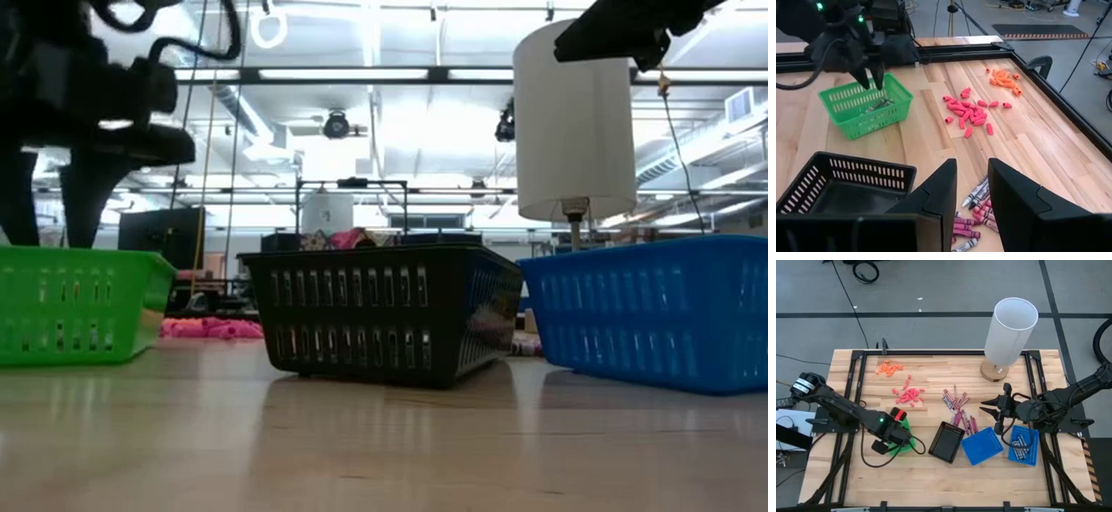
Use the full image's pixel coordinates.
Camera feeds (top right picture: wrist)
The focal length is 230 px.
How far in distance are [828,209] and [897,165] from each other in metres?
0.119

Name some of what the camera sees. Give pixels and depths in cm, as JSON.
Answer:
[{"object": "crayons", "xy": [974, 203], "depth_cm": 34.7}]

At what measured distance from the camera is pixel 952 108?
511 millimetres

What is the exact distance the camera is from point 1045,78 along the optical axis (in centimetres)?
68.7

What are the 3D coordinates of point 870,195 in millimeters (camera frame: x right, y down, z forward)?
(-113, 107, 353)

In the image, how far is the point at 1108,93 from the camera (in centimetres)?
206.6

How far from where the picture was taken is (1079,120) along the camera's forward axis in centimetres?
49.7

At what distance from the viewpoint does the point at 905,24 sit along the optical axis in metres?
0.535

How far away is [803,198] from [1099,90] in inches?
102.42

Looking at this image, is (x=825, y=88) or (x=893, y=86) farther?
(x=825, y=88)

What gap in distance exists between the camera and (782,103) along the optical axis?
19.74 inches

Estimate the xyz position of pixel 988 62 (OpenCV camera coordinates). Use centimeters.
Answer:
(13.9, -20.0, 70.4)

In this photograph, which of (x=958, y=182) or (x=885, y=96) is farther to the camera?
(x=885, y=96)

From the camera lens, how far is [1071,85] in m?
2.222

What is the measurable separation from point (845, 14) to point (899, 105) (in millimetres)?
176

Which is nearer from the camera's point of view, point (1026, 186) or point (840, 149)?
point (1026, 186)

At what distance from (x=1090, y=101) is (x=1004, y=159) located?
206.4 cm

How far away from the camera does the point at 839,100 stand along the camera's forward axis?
0.475 meters
